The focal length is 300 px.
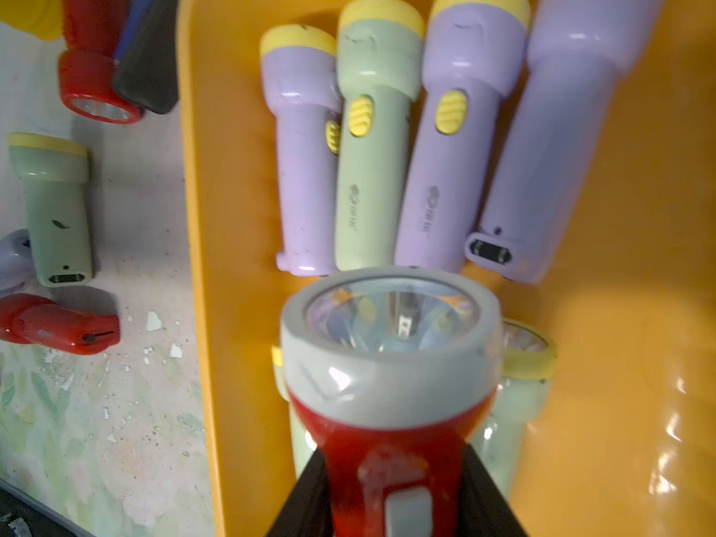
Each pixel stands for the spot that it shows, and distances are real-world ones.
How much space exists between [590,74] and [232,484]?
24.9 cm

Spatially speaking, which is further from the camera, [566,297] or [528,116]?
[566,297]

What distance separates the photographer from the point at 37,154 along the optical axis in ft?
0.921

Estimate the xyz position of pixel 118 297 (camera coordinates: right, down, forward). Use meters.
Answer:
(-0.232, 0.027, 0.318)

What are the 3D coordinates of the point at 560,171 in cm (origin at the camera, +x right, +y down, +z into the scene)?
(8.3, -3.7, 11.6)

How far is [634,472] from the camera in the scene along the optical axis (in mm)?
138

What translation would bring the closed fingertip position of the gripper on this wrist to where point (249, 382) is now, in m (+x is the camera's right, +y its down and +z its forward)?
(-0.072, 0.009, 0.089)

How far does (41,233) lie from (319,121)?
0.281m

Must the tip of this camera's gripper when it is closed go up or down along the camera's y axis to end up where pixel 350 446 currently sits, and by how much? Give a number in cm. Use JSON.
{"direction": "up", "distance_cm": 2.2}

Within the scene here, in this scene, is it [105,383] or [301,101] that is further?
[105,383]

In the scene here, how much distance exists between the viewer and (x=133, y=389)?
1.038 ft

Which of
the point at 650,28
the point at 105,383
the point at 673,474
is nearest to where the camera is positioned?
the point at 650,28

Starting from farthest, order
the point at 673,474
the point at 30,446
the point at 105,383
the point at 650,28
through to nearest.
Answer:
1. the point at 30,446
2. the point at 105,383
3. the point at 673,474
4. the point at 650,28

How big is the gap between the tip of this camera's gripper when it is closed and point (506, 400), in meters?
0.062

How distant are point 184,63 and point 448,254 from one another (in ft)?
0.505

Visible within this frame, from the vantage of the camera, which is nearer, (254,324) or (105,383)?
(254,324)

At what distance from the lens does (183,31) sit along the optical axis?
0.156 metres

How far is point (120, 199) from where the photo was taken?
1.019 ft

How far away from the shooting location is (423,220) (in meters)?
0.143

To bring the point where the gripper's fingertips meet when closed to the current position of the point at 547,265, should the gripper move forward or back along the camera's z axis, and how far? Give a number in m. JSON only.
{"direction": "forward", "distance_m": 0.033}

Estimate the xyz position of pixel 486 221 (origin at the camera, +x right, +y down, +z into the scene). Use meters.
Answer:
(0.059, -0.020, 0.133)

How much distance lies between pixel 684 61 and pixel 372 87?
0.462 feet

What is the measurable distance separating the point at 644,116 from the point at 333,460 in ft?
0.615

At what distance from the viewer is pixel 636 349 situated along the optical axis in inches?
5.33

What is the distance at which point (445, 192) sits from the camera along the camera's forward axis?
13.7 centimetres

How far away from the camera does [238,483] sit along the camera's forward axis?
17.4cm

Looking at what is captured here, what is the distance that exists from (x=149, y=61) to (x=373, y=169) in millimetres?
195
